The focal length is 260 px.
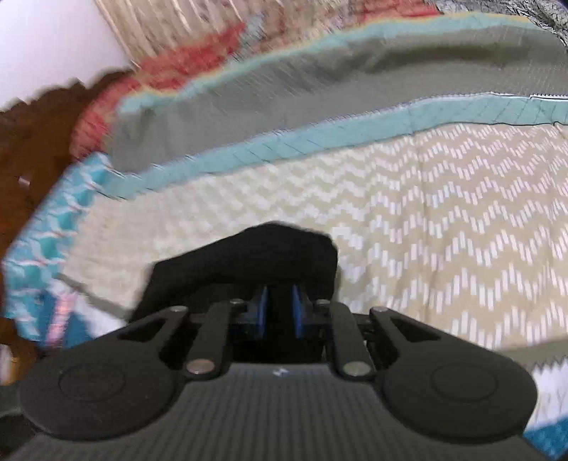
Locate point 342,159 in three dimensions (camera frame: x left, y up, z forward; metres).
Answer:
(-0.080, 0.084, 0.321)

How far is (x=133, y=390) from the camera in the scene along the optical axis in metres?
0.043

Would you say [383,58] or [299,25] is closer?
[383,58]

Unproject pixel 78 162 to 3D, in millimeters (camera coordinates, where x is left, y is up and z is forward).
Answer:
(792, 250, 804)

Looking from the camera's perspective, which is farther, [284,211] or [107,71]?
[107,71]

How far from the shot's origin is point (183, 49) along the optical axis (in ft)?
3.018

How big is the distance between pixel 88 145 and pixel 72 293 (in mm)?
621

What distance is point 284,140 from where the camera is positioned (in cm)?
41.7

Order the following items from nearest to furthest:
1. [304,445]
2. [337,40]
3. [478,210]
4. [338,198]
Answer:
[304,445]
[478,210]
[338,198]
[337,40]

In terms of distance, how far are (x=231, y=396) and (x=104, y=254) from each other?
1.689 ft

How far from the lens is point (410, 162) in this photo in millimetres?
257

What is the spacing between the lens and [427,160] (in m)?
0.245

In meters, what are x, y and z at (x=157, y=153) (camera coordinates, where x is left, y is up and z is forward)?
(0.333, 0.198, 0.651)

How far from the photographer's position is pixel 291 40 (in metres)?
0.590

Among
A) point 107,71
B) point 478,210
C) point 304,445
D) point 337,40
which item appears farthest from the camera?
point 107,71

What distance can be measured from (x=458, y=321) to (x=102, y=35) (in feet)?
5.948

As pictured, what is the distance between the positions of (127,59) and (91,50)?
0.849ft

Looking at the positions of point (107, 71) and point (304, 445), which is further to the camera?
point (107, 71)

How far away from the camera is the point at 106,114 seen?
75.2 cm

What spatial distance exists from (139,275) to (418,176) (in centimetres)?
36.7

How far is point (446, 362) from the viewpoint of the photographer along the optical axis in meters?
0.051

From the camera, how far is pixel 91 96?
93.1 centimetres

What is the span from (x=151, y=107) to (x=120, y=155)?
187mm
